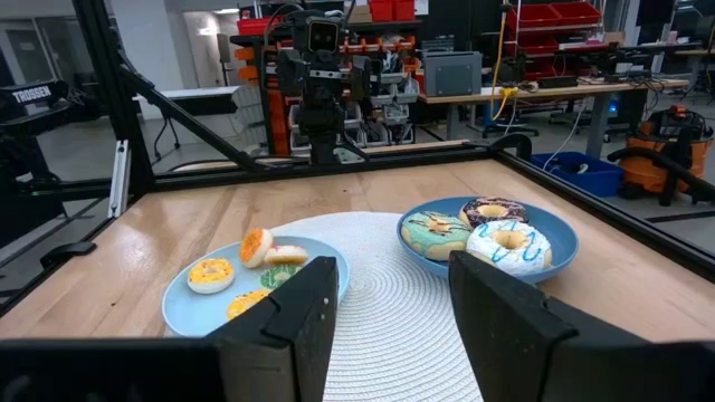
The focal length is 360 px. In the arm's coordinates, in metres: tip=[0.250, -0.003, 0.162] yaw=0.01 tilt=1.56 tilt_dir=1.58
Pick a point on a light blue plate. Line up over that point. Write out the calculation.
Light blue plate: at (183, 304)
Where the gripper would land: below the image
Gap right in the image ≈ -0.197 m
Gap up in the image ≈ 0.203 m
Image right, in the arm's axes = (cos(yaw), sin(yaw)) = (cos(0.01), sin(0.01)) = (1.000, 0.010)
Image up, in the arm's axes = (-sin(yaw), cos(yaw)) = (-0.010, 1.000)
Move = gap right * image right + gap up * image up = -0.197 * (1.000, 0.010) + 0.203 * (-0.010, 1.000) = (-0.199, 0.201) m
Goal = tip + move = (0.250, -0.003) + (-0.199, 0.201) = (0.051, 0.198) m
Distance to move = sqrt((-0.199)^2 + 0.201^2) = 0.283 m
Lined up to begin with (within 0.02 m)? 0.283 >= 0.02, so no
